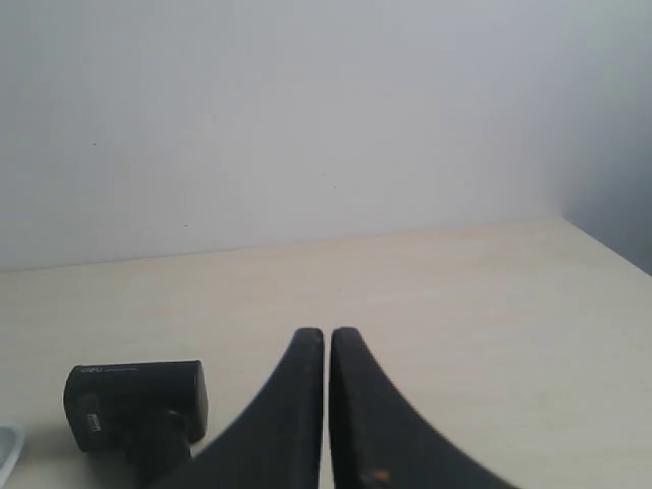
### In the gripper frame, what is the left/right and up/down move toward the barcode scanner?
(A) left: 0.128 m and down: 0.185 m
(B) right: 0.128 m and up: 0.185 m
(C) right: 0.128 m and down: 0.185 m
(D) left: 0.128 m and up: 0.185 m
A

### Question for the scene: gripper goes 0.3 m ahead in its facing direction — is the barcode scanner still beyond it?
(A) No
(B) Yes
A

